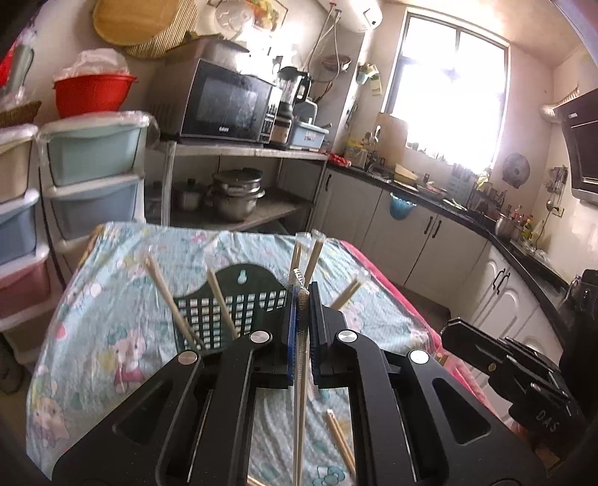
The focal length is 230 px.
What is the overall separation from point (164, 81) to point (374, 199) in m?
1.374

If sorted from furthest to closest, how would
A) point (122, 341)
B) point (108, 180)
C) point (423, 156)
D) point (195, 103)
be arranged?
point (423, 156) > point (195, 103) > point (108, 180) > point (122, 341)

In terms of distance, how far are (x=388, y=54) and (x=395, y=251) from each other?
181.1 centimetres

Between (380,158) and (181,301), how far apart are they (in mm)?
1877

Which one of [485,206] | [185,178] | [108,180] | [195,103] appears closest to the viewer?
[108,180]

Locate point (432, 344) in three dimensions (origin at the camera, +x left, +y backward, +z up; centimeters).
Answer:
(-29.1, -40.0, -23.0)

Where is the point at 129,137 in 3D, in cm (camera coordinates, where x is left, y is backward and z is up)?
(46.5, -46.3, 28.0)

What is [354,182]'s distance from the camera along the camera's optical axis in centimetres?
151.6

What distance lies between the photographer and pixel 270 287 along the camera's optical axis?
29.2cm

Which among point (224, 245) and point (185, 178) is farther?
point (185, 178)

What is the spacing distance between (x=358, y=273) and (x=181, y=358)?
604mm

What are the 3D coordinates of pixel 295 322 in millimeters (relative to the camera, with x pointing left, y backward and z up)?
(1, -91, -35)

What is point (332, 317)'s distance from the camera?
3.71 inches

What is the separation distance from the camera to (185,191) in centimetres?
94.5

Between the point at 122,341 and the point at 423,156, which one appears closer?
the point at 122,341

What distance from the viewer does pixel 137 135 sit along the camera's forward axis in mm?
494

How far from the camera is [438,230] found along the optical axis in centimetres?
131.3

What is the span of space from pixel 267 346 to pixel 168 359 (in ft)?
0.931

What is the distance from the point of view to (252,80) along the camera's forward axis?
715 millimetres

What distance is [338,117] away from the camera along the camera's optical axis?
66.15 inches

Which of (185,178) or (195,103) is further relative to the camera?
(185,178)

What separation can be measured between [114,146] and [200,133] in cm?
29.5

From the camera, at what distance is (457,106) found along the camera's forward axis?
4.839 feet
